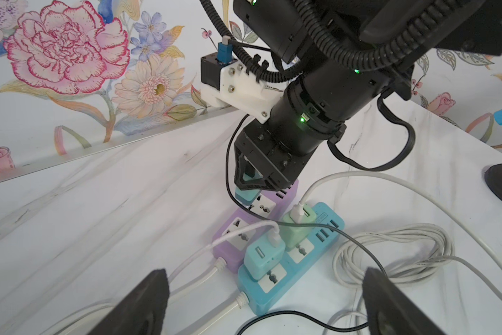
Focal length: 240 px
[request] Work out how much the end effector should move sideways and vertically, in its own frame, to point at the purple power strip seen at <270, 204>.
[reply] Shift 6 millimeters right and 130 millimeters down.
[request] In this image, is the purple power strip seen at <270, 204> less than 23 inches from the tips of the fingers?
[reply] yep
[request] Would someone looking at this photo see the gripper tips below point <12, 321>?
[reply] Nope.
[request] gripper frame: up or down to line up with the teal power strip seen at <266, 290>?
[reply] You'd move down.
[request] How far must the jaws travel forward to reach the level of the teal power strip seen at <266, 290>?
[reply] 107 millimeters or so.
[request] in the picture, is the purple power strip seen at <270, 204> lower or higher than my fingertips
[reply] The purple power strip seen at <270, 204> is higher in the picture.
